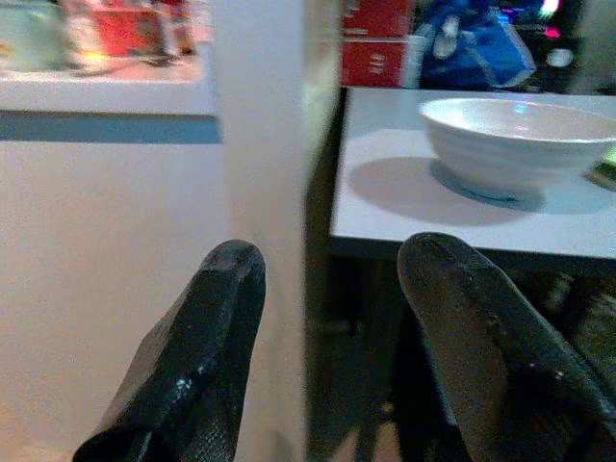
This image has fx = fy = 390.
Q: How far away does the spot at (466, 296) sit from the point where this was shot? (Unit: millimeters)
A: 71 millimeters.
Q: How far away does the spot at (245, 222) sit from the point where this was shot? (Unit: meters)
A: 0.48 meters.
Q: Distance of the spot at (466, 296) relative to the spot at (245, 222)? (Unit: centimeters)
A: 42 centimeters.
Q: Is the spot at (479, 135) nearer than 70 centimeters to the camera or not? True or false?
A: True.
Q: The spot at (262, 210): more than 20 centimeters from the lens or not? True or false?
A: True.
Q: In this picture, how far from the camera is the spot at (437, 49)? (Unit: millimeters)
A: 876 millimeters.
